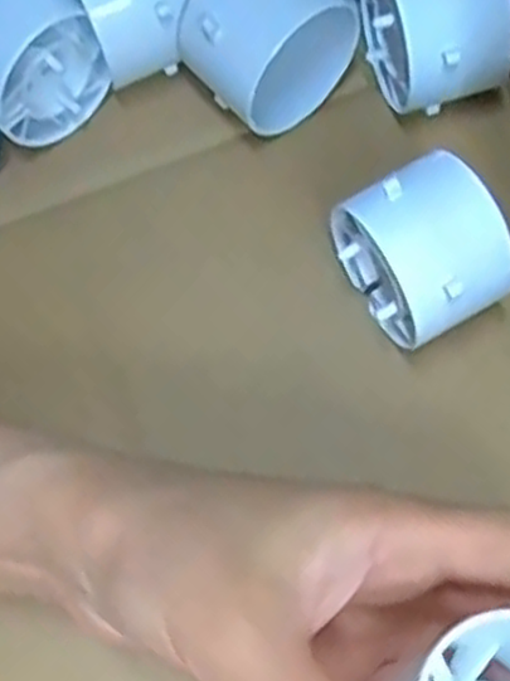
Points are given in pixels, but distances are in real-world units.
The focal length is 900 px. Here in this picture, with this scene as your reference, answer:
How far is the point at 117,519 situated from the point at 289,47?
0.159 m

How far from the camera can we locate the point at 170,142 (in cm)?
32.5

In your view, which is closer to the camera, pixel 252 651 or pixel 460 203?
pixel 252 651

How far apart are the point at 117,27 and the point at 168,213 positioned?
60 millimetres

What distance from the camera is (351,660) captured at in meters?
0.215

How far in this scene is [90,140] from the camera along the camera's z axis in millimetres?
327

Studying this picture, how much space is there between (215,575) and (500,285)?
130mm

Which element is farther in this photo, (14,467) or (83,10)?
(83,10)

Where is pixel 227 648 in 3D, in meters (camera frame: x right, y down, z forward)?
(-0.006, 0.062, 0.178)

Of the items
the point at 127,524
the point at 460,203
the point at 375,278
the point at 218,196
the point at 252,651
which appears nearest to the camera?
the point at 252,651

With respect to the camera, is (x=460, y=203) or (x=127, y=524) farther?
(x=460, y=203)

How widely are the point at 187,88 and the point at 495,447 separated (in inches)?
6.50

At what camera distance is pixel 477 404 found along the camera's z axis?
0.294m

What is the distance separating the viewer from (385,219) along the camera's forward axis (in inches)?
10.16

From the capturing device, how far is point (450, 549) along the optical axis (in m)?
0.193

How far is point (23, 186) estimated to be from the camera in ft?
1.063

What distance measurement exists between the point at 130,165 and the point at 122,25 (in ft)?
0.149

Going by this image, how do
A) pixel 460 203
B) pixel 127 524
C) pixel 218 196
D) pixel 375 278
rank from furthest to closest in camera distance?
pixel 218 196 > pixel 375 278 > pixel 460 203 > pixel 127 524

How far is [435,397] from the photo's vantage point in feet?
0.975

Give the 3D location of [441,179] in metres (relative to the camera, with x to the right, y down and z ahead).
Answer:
(0.053, -0.046, 0.262)

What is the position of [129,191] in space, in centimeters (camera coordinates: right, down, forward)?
(-4.3, -5.1, 32.2)

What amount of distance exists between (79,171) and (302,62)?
86 mm

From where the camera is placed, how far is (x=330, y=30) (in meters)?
0.294
